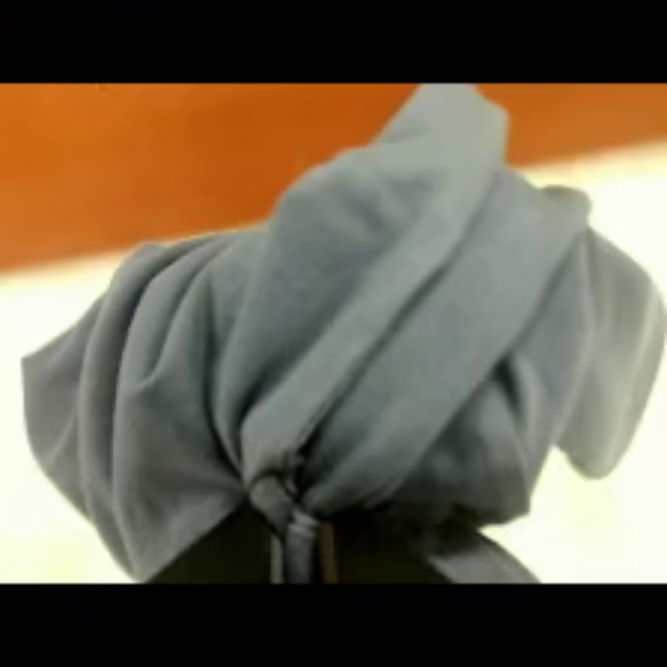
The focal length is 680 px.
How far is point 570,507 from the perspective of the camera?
0.449 metres

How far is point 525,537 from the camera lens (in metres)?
0.452

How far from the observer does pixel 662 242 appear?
0.472 meters

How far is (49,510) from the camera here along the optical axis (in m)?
0.523

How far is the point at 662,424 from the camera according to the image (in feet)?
1.473

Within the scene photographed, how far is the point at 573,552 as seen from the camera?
44.4cm

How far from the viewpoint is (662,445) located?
0.447 meters

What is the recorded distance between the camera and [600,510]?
44.4 centimetres

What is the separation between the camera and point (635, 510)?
0.440 metres
